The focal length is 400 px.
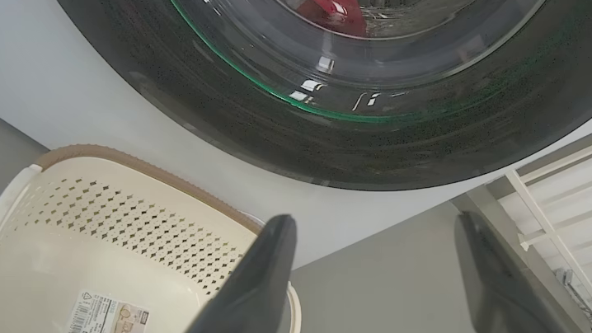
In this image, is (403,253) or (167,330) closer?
(167,330)

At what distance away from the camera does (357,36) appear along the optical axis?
17.38 inches

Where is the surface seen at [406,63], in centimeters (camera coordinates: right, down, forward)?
(10.9, -10.0, 39.0)

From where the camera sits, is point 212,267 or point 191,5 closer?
point 191,5

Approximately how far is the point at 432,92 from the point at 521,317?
0.336 m

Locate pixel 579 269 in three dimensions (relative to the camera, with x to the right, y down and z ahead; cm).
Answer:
(150.8, 55.6, 189.1)

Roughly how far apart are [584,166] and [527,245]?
46.2cm

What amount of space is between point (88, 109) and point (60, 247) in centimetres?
16.7

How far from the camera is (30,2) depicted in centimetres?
40.8

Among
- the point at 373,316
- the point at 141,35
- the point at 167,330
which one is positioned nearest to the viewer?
the point at 141,35

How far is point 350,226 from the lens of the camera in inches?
21.18

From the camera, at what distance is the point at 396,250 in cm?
108.9

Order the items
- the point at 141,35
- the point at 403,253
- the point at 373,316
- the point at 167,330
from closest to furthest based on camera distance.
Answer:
the point at 141,35 → the point at 167,330 → the point at 373,316 → the point at 403,253

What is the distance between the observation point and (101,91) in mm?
461

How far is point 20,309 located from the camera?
0.455m

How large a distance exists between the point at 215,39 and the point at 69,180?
217 millimetres

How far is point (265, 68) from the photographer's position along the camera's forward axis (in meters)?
0.400

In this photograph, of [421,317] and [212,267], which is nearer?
[212,267]

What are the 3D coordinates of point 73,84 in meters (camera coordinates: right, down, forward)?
(-0.222, -0.082, 0.461)

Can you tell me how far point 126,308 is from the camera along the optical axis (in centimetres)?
52.7

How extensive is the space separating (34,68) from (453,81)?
416 millimetres

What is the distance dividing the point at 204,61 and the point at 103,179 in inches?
7.20

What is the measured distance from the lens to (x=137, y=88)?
400 mm
